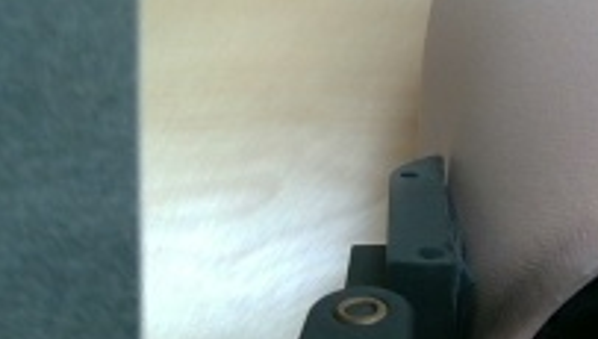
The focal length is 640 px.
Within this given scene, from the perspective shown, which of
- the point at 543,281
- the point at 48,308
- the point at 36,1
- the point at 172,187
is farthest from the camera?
the point at 36,1

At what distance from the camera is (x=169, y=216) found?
0.149 metres

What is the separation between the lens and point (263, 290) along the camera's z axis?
14.3 cm

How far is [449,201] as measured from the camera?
0.091m

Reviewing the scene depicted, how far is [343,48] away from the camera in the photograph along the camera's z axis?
0.164m

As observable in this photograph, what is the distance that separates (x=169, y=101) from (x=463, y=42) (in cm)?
8.3

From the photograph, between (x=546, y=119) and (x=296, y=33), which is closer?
(x=546, y=119)

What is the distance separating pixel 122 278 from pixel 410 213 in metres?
0.742

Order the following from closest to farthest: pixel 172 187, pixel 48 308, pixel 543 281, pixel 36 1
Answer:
pixel 543 281, pixel 172 187, pixel 48 308, pixel 36 1

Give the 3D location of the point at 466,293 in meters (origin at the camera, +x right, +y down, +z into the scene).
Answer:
(0.022, 0.016, 0.081)

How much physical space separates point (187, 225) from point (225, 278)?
15 mm

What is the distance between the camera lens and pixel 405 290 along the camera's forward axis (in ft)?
0.261

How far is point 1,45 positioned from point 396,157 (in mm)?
835

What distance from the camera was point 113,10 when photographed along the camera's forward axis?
901 millimetres

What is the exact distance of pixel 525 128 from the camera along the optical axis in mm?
77

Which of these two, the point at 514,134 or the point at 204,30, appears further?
the point at 204,30

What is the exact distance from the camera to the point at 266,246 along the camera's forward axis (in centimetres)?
14.7

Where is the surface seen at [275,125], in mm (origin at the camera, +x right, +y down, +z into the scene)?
(-5, -10, 156)

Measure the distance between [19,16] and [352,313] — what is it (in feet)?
3.008

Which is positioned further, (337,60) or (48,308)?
(48,308)

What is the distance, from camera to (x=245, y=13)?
0.544ft

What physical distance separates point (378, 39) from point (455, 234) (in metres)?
0.090

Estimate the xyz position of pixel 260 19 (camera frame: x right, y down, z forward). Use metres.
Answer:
(-0.009, -0.037, 0.165)
